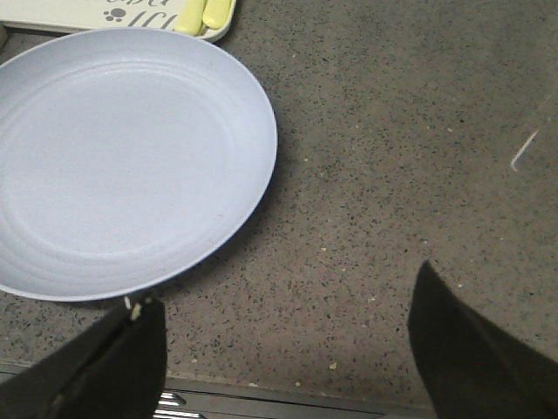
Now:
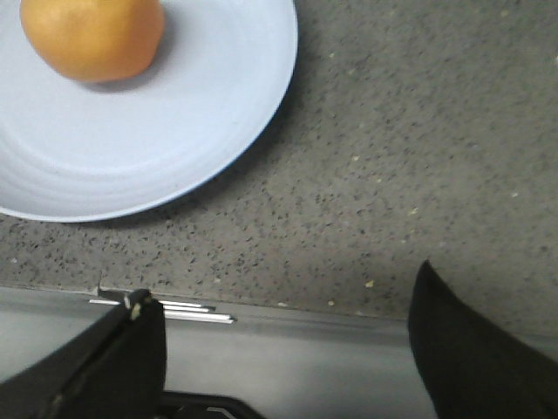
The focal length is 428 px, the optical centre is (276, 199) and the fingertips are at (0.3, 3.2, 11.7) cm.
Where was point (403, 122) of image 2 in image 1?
[365, 219]
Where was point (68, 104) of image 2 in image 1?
[73, 195]
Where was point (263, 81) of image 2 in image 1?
[247, 179]
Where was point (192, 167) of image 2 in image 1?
[179, 253]
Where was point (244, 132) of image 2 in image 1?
[228, 223]
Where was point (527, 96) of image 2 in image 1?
[469, 200]
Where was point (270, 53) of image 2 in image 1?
[254, 156]
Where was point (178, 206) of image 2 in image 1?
[163, 289]
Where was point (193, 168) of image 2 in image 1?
[180, 255]
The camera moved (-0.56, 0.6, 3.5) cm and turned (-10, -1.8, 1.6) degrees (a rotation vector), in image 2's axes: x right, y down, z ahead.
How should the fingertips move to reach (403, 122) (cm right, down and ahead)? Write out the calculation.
Match in image 1: (365, 219)
Lens distortion: small
Corrected for the turn = (365, 219) rotated by (10, 1.8, -1.6) degrees = (379, 141)
Shift in x = 379 − 403 = -24 px
Pixels from centre = 379 − 276 = 103 px
Depth = (focal length × move right − pixels from centre × move ahead) ÷ shift = (428 × (-0.56) − 103 × 3.5) ÷ (-24) = (-239.68 − 360.5) ÷ (-24) = -600.18 ÷ (-24) = 25.0 cm
Right of the camera = (x − centre x) × depth ÷ focal length = (403 − 276) × 25.0 ÷ 428 = 7.4 cm
Down from the camera = (y − centre y) × depth ÷ focal length = (122 − 199) × 25.0 ÷ 428 = -4.5 cm
From the fingertips = (right, down, depth) − fingertips = (7.4, -4.5, 25.0) − (0.3, 3.2, 11.7) = (7.1, -7.7, 13.3) cm
Between the fingers? no
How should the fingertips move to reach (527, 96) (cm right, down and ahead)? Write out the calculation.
Match in image 1: (469, 200)
Lens distortion: small
Corrected for the turn = (469, 200) rotated by (10, 1.8, -1.6) degrees = (488, 118)
Shift in x = 488 − 527 = -39 px
Pixels from centre = 488 − 276 = 212 px
Depth = (focal length × move right − pixels from centre × move ahead) ÷ shift = (428 × (-0.56) − 212 × 3.5) ÷ (-39) = (-239.68 − 742) ÷ (-39) = -981.68 ÷ (-39) = 25.2 cm
Right of the camera ≈ 14.6 cm
Down from the camera ≈ -6.0 cm
From the fingertips = (right, down, depth) − fingertips = (14.6, -6.0, 25.2) − (0.3, 3.2, 11.7) = (14.3, -9.2, 13.5) cm
Between the fingers? no
